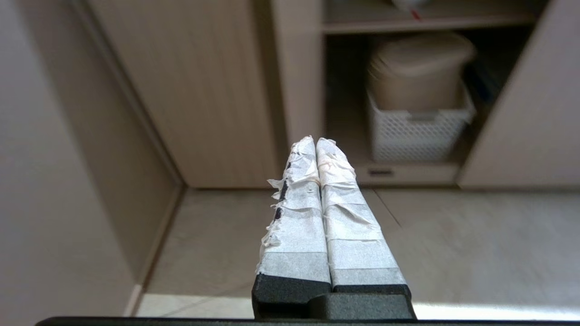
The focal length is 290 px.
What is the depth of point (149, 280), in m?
0.805
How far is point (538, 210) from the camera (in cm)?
86.1
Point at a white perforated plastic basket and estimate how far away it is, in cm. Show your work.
Position in the image: (413, 136)
Opposite edges: (370, 128), (470, 122)
Size in pixels = sqrt((470 - 370)**2 + (128 - 122)**2) = 100 px
Physical size ~ 27.1 cm
Distance from the camera = focal length * physical size / size in pixels = 290 * 27.1 / 100 = 78.6 cm
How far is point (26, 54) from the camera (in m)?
0.481
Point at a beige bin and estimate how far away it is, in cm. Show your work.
Position in the image: (415, 67)
Opposite edges: (369, 74), (461, 70)
Size in pixels = sqrt((461 - 369)**2 + (74 - 70)**2) = 92 px
Physical size ~ 23.0 cm
Distance from the camera = focal length * physical size / size in pixels = 290 * 23.0 / 92 = 72.5 cm
